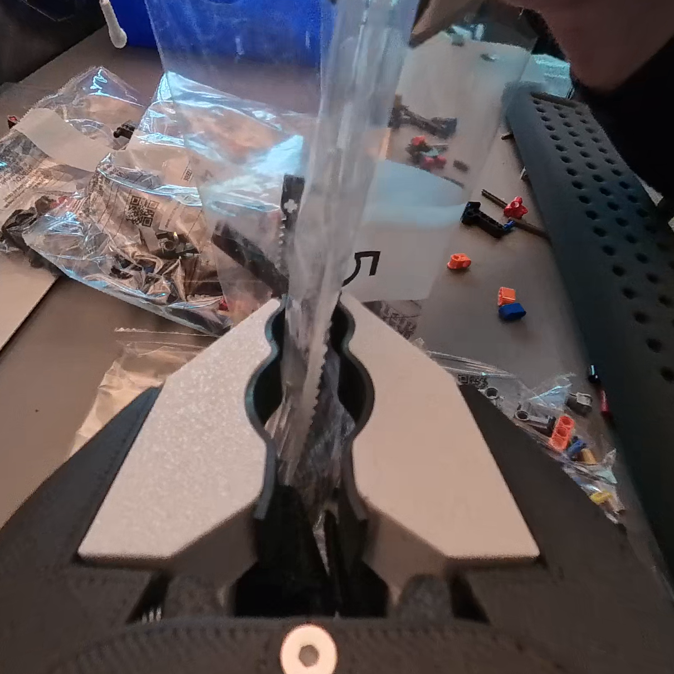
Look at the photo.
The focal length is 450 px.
Pixel (349, 252) is how far from the camera? A rough figure will do. Around 10 cm
Pixel (374, 616) is how far from the camera? A rough figure will do. Around 17 cm
Pixel (419, 95) is how far from the camera? A rough figure will do. Around 14 cm
Pixel (66, 286) is how far from the camera? A rough figure will do. Around 27 cm
Pixel (296, 451) is how far from the camera? A rough figure will do. Around 13 cm
Pixel (470, 445) is how far from the camera? A rough figure will do. Around 8 cm
